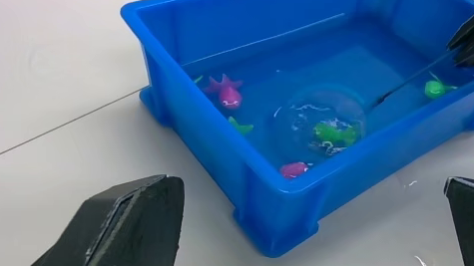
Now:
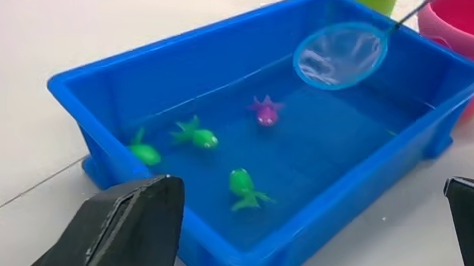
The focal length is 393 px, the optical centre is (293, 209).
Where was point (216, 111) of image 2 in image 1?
[272, 61]
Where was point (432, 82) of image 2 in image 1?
out of view
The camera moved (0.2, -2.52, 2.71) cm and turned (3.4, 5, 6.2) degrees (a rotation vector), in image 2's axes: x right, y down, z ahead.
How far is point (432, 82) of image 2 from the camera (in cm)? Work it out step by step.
In image 1: out of view, so can't triangulate
Depth ≈ 32.7 cm
